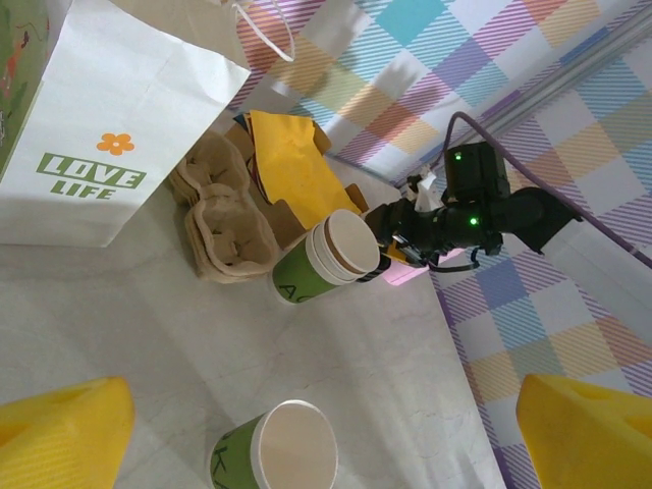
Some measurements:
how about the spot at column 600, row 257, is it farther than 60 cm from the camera No
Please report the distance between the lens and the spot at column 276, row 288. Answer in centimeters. Approximately 55.0 cm.
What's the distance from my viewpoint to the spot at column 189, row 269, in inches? Close to 19.1 in.
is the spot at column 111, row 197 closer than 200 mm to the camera No
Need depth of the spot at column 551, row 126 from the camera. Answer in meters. Depth: 0.849 m.
